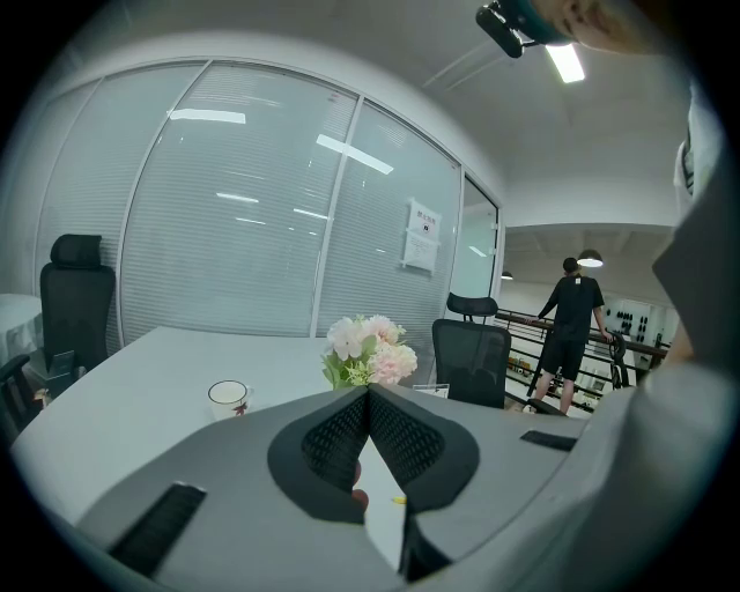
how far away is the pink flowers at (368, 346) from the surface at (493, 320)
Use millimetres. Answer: 2396 mm
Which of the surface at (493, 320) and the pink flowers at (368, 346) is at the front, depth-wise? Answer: The pink flowers at (368, 346)
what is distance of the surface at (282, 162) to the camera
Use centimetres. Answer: 72.6 cm
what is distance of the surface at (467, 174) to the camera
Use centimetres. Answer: 145.8 cm
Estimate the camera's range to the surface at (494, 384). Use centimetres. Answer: 84.6 cm
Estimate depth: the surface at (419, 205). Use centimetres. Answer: 118.1 cm
